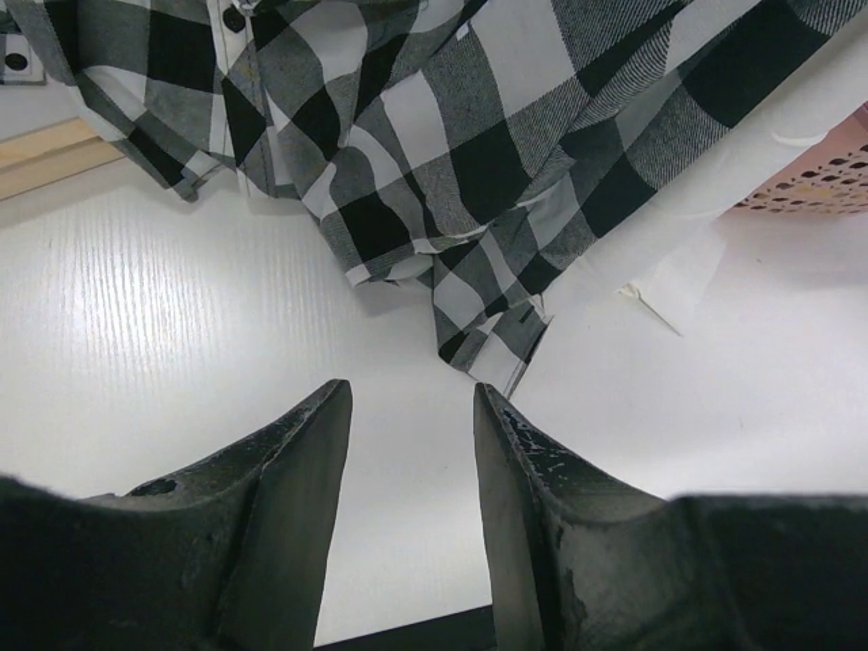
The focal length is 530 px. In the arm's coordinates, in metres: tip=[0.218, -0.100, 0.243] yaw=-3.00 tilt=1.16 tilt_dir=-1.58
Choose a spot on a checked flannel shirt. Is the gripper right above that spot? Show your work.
Checked flannel shirt: at (463, 141)
Going straight down, the gripper lands at: (330, 440)
Error right in the image ~ 0.026 m
Error up in the image ~ 0.117 m
Image right, in the arm's axes = (cos(yaw), sin(yaw)) = (cos(-3.00), sin(-3.00)) = (-0.990, -0.141)
Image up, in the arm's axes = (-sin(yaw), cos(yaw)) = (0.141, -0.990)
Move = error right * image right + error up * image up = 0.026 * (-0.990, -0.141) + 0.117 * (0.141, -0.990) = (-0.009, -0.119) m
Target = tip + move = (0.218, -0.100) + (-0.009, -0.119) = (0.209, -0.219) m
Distance to move = sqrt((-0.009)**2 + (-0.119)**2) = 0.119 m
Lined up (within 0.02 m)? 0.119 >= 0.02, so no
